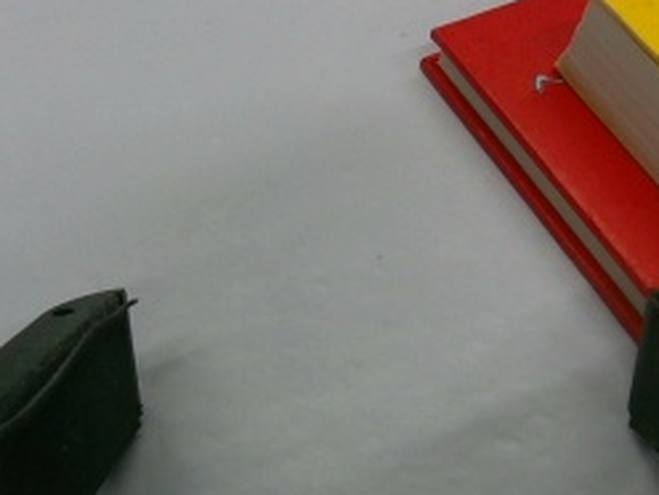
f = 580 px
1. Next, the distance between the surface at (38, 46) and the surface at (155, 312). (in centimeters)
7.8
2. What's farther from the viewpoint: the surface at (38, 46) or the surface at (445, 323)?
surface at (38, 46)
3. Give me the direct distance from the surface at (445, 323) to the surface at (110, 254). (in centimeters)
6.6
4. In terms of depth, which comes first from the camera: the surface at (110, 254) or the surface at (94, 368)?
surface at (94, 368)
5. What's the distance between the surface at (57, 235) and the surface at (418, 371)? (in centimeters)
7.5
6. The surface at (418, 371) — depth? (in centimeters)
10.1
